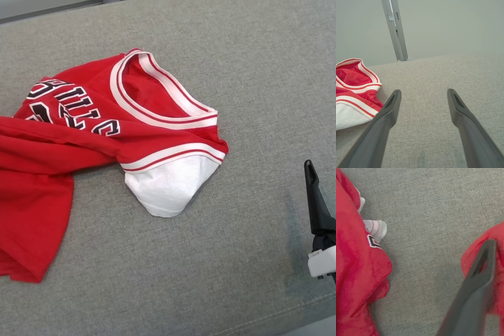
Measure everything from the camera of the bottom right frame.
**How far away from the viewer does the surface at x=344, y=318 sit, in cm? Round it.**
20 centimeters.

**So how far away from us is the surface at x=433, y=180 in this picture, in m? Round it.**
0.22 meters.

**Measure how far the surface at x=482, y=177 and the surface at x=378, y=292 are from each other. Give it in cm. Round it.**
14 centimeters.

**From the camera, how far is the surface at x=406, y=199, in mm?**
224 millimeters.

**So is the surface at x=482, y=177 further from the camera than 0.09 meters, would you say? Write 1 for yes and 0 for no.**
1

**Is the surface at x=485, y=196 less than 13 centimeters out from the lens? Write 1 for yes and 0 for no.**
0

